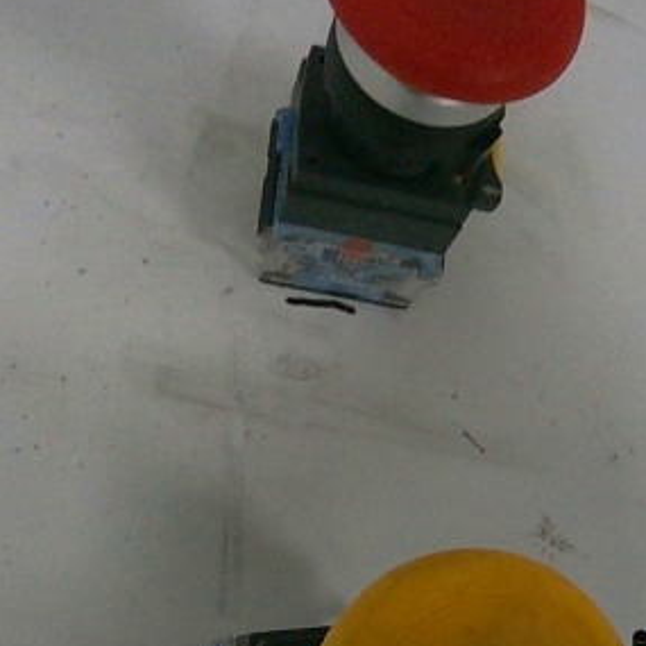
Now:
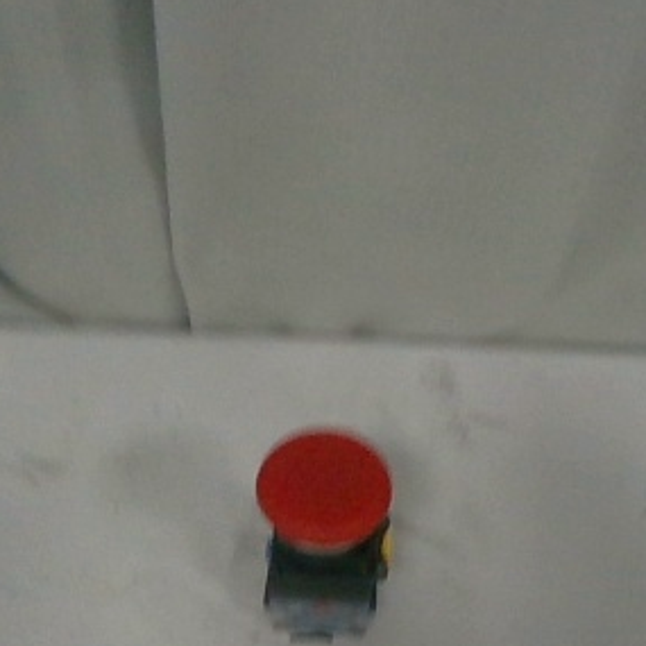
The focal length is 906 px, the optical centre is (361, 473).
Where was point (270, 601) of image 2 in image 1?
[273, 227]
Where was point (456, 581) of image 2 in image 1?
[544, 245]
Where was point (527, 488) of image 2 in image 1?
out of view
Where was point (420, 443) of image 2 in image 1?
hidden
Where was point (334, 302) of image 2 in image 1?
out of view
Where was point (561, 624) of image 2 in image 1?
out of view
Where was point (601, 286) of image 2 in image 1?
out of view
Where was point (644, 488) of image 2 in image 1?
out of view
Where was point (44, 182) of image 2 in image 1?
out of view
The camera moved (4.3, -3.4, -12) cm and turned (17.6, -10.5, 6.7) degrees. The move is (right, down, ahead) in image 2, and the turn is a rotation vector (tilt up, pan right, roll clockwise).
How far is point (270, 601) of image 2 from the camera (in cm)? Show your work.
Same point in image 1: (273, 227)
Lens distortion: small
Corrected for the turn = (273, 227) rotated by (-17.6, 10.5, -6.7) degrees = (430, 513)
Parallax in x = 430 - 270 = 160 px
Pixels from centre = 430 - 361 = 69 px
Depth = (focal length * move right - pixels from centre * move ahead) / parallax = (906 * 4.3 - 69 * (-12)) / 160 = (3895.8 - (-828)) / 160 = 4723.8 / 160 = 29.5 cm
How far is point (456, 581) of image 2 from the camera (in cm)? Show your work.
Same point in image 1: (544, 245)
Lens distortion: small
Corrected for the turn = (544, 245) rotated by (-17.6, 10.5, -6.7) degrees = (704, 494)
Parallax in x = 704 - 456 = 248 px
Pixels from centre = 704 - 361 = 343 px
Depth = (focal length * move right - pixels from centre * move ahead) / parallax = (906 * 4.3 - 343 * (-12)) / 248 = (3895.8 - (-4116)) / 248 = 8011.8 / 248 = 32.3 cm
